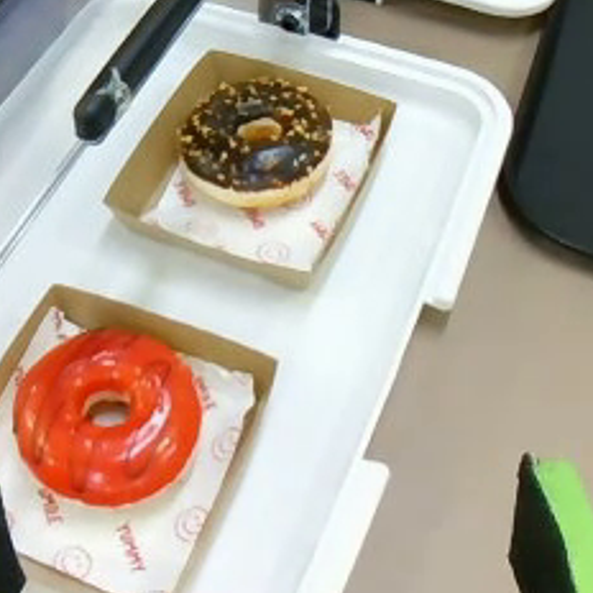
Is the red-glazed donut seen at column 98, row 463 more than 60 mm wide, edge to edge? Yes
Quick check: the chocolate donut seen at column 256, row 139 wider than 50 mm? Yes
Please give distance of the chocolate donut seen at column 256, row 139 from the red-glazed donut seen at column 98, row 463. No need to be exact. Answer in a sentence. The Euclidean distance from the chocolate donut seen at column 256, row 139 to the red-glazed donut seen at column 98, row 463 measures 225 mm.
What depth does the camera see the red-glazed donut seen at column 98, row 463 at? No need to be exact. Answer in a sentence. The estimated depth of the red-glazed donut seen at column 98, row 463 from the camera is 418 mm.
